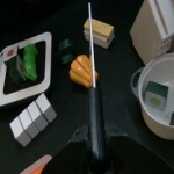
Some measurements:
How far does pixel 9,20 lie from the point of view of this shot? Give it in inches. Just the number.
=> 24.9
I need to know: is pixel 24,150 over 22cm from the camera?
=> yes
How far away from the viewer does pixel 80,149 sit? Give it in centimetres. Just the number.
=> 10.1
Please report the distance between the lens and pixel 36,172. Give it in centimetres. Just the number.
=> 32.6
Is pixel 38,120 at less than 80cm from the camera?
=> yes
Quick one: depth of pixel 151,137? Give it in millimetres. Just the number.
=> 333
